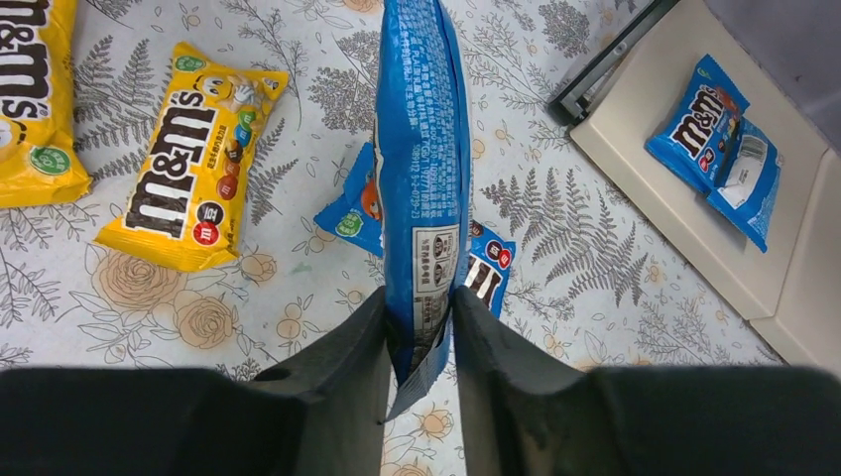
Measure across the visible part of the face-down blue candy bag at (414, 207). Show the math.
Real size ≈ 2.5 cm
Opposite edges: (380, 207), (468, 207)
Size in the image = 468 − 380 = 88 px
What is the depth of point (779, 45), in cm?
49.7
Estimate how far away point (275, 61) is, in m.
0.276
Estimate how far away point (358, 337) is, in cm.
9.7
